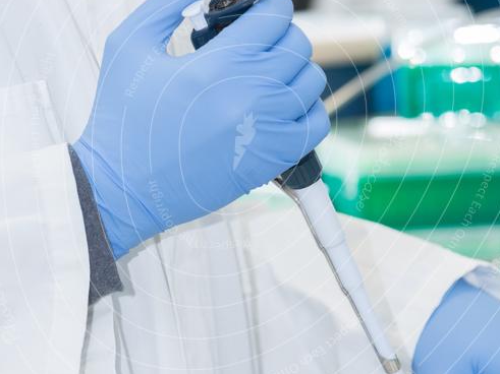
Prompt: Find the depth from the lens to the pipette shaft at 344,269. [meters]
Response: It's roughly 0.671 m from the lens.

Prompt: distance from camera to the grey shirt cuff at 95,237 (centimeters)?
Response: Depth: 62.1 cm.

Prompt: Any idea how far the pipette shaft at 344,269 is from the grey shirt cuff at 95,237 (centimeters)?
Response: It's about 12.6 cm.

